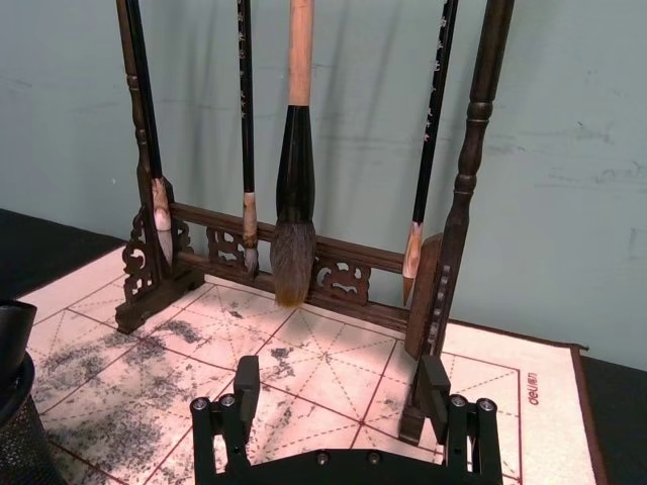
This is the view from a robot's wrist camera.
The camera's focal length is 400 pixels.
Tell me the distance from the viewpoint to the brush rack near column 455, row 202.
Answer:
23.9 centimeters
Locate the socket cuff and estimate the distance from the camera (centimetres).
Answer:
no socket cuff in view
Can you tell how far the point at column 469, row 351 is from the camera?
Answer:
34.1 centimeters
